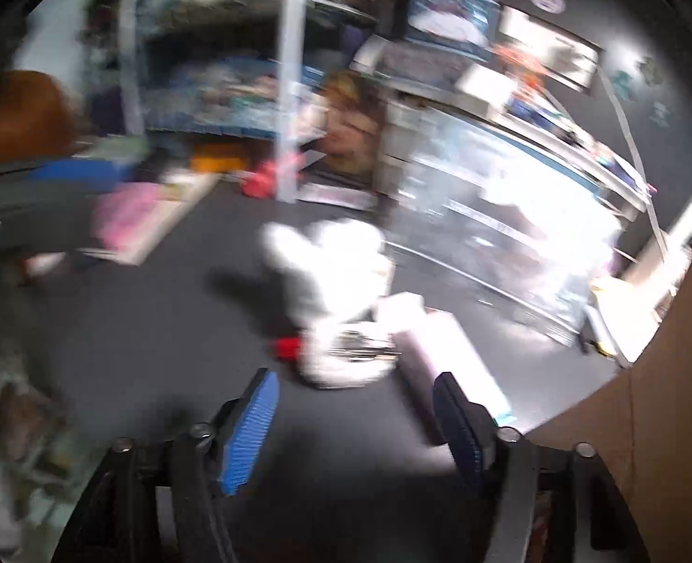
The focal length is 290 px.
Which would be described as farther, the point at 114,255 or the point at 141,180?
the point at 141,180

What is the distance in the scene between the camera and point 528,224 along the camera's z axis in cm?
23.0

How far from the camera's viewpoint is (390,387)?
0.189m

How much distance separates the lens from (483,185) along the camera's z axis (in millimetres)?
239

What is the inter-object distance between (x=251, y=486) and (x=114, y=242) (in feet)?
0.921

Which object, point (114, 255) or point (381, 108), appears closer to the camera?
point (114, 255)

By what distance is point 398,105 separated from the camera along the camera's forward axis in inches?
11.23

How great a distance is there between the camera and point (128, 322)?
19.7 cm

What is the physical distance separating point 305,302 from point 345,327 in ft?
0.100

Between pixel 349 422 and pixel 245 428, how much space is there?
0.335 ft

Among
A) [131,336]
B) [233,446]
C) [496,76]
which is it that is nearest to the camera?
[233,446]

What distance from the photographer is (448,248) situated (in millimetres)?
257

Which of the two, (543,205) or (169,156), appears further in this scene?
(169,156)

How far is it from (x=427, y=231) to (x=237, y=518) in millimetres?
270

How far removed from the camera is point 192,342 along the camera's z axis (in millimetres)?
194

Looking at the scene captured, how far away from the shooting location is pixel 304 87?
29.1 cm

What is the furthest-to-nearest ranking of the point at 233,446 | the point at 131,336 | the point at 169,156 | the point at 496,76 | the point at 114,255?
1. the point at 169,156
2. the point at 114,255
3. the point at 496,76
4. the point at 131,336
5. the point at 233,446

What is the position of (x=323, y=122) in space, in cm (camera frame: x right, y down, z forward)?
(-3.1, -21.1, 34.1)

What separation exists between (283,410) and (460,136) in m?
0.278

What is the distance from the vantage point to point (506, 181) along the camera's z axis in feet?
0.758

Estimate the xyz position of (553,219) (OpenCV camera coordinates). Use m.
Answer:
(0.196, -0.063, 0.220)

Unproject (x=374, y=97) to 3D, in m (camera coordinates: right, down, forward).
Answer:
(0.032, -0.220, 0.294)

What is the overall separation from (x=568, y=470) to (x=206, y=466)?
0.103 meters
